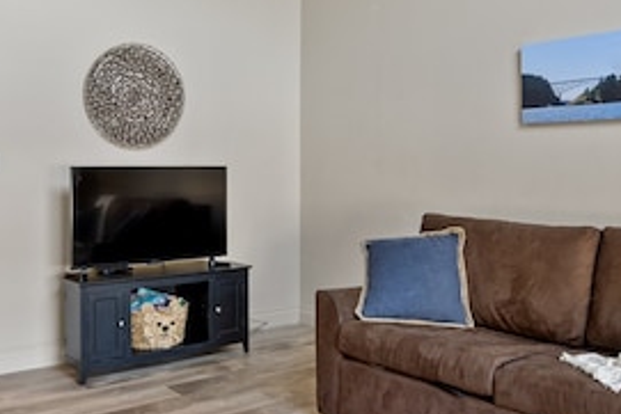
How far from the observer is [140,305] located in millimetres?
3973

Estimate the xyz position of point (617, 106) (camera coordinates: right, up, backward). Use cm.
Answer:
(136, 45, -314)

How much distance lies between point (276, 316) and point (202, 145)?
4.24ft

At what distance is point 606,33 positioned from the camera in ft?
10.5

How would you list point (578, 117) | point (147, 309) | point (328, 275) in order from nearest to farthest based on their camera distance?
point (578, 117)
point (147, 309)
point (328, 275)

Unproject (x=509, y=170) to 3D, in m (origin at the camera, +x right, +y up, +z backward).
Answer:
(1.02, 0.19, -3.67)

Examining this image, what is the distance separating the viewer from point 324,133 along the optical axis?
16.0 ft

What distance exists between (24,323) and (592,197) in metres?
3.04

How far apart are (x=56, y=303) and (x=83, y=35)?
5.00 feet

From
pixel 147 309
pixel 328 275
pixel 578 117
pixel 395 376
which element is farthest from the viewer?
pixel 328 275

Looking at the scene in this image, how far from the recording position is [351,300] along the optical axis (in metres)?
3.12

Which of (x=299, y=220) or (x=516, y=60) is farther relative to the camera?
(x=299, y=220)

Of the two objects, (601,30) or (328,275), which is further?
(328,275)

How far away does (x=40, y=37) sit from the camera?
13.3 feet

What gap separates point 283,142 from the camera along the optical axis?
5033 mm

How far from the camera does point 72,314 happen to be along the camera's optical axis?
391cm

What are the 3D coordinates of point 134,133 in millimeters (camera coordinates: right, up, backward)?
(-1035, 438, -4348)

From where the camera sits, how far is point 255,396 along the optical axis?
3.52m

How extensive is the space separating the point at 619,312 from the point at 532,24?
1559 mm

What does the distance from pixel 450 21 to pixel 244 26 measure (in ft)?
4.93

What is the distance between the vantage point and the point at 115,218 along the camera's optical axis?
3993 millimetres

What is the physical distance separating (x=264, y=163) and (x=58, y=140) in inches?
54.1

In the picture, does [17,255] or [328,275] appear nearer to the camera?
[17,255]
